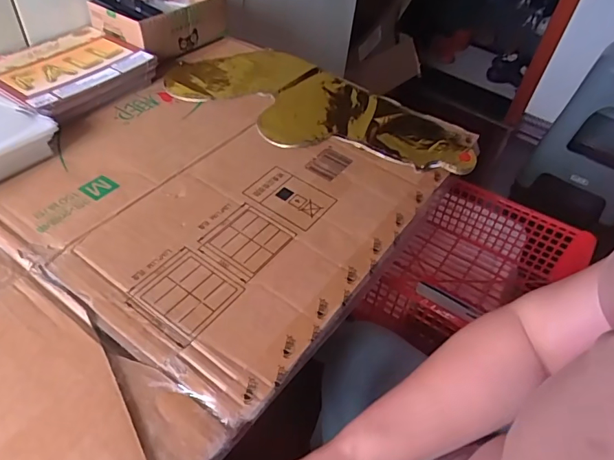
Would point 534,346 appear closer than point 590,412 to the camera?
No

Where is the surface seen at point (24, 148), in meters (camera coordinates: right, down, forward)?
(-0.329, -0.094, 0.523)

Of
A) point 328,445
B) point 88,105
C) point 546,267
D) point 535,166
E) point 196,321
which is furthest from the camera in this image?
point 535,166

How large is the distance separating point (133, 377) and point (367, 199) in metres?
0.323

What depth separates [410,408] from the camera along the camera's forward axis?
370mm

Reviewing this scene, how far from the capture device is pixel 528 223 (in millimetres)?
1012

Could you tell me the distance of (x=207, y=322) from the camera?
1.343 ft

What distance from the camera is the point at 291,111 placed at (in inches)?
26.13

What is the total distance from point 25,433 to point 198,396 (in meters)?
0.125

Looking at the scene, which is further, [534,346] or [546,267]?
[546,267]

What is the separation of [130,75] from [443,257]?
75.8cm

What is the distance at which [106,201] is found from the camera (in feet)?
1.624

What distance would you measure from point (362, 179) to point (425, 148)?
0.113 metres

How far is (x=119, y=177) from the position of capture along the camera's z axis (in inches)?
20.65

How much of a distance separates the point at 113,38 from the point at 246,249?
0.458 meters

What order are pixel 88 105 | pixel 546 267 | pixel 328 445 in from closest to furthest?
pixel 328 445
pixel 88 105
pixel 546 267

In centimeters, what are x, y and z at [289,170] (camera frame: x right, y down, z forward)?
(-2.3, -7.4, 57.2)

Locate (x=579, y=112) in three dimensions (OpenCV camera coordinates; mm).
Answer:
(1115, -482, 1953)

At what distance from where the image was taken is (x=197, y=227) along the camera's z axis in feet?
1.589

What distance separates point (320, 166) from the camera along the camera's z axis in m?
0.586

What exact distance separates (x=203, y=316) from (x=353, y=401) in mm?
365

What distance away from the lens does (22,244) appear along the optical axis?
0.444m

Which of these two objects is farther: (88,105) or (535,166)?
(535,166)
